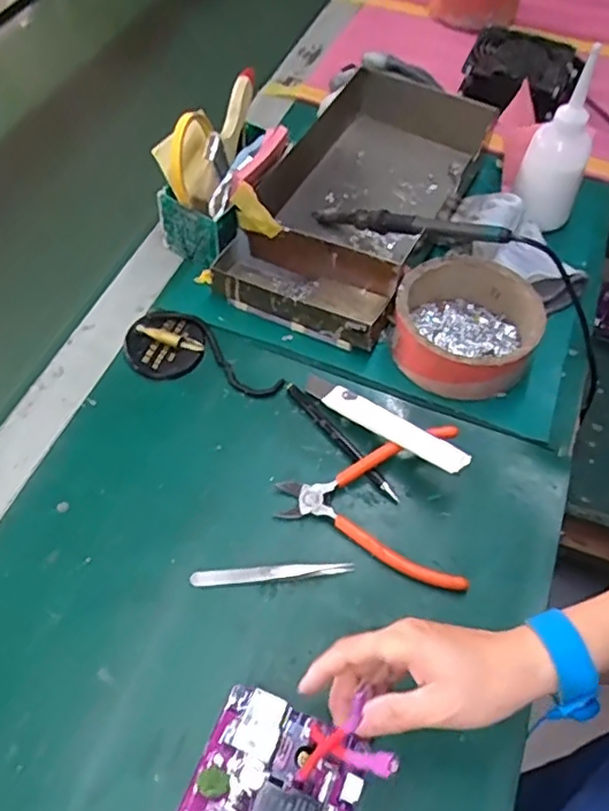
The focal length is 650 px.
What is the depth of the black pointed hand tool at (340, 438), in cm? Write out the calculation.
Opposite edges: (286, 384), (398, 498)
True size across the line of sight ≈ 13.0 cm
Size in pixels = √((398 - 286)² + (498 - 384)²) = 160 px
Distance from the camera = focal length · true size / size in pixels = 650 · 13.0 / 160 = 52.8 cm
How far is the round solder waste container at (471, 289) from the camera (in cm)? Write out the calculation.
Opposite edges: (394, 325), (546, 325)
True size across the line of sight ≈ 13.2 cm
Size in pixels = 546 - 394 = 152 px
Distance from the camera = focal length · true size / size in pixels = 650 · 13.2 / 152 = 56.4 cm
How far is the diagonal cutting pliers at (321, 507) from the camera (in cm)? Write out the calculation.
Opposite edges: (277, 484), (467, 588)
True size across the line of sight ≈ 16.3 cm
Size in pixels = √((467 - 277)² + (588 - 484)²) = 217 px
Distance from the camera = focal length · true size / size in pixels = 650 · 16.3 / 217 = 48.8 cm
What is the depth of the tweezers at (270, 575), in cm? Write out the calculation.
Opposite edges: (188, 580), (353, 567)
True size across the line of sight ≈ 11.8 cm
Size in pixels = √((353 - 188)² + (580 - 567)²) = 166 px
Distance from the camera = focal length · true size / size in pixels = 650 · 11.8 / 166 = 46.2 cm
